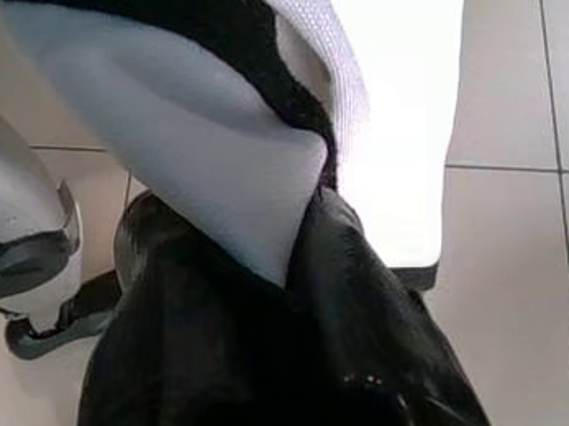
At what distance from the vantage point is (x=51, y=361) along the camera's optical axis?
0.739m

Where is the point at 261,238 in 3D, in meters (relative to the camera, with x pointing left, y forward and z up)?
(0.003, 0.070, -0.003)

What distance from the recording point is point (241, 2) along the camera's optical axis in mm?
68

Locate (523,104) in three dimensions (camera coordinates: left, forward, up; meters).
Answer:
(-0.311, 0.906, 0.143)

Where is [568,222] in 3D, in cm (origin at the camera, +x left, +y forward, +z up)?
(-34.3, 84.4, -1.2)

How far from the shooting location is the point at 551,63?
928 millimetres

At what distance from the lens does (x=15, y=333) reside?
72.8 cm

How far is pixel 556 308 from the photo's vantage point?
2.629 feet

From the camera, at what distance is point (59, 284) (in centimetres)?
55.3

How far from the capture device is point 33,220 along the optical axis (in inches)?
17.25

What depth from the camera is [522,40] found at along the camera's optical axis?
941 mm

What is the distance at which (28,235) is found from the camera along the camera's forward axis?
45.4cm
